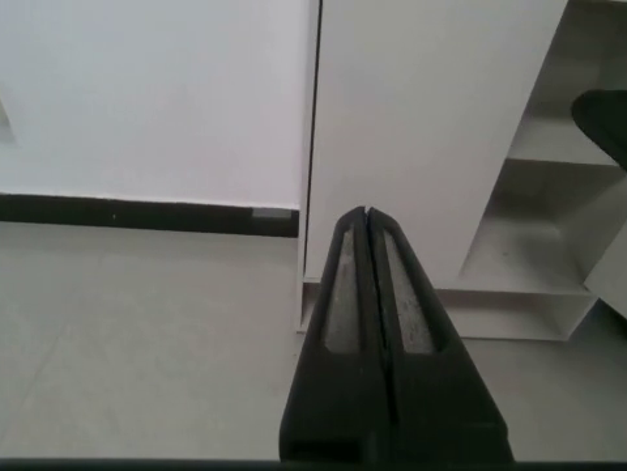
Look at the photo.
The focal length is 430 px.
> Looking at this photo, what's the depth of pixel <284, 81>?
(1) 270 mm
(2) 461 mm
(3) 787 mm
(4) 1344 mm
(3) 787 mm
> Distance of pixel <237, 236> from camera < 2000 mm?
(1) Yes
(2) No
(1) Yes
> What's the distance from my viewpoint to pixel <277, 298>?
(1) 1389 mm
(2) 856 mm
(2) 856 mm
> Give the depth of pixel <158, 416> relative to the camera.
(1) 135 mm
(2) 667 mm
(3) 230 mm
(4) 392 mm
(2) 667 mm
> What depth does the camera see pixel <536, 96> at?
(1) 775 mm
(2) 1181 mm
(1) 775 mm
